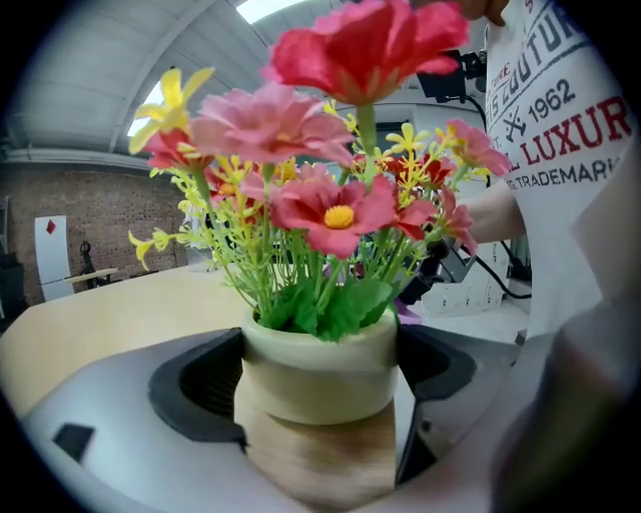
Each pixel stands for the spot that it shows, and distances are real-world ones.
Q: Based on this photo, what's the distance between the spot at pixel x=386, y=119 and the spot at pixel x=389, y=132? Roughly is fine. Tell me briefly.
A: I'd say 22 cm.
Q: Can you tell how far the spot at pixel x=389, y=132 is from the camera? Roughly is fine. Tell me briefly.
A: 196 cm or so.
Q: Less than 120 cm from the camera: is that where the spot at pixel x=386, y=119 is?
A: nope
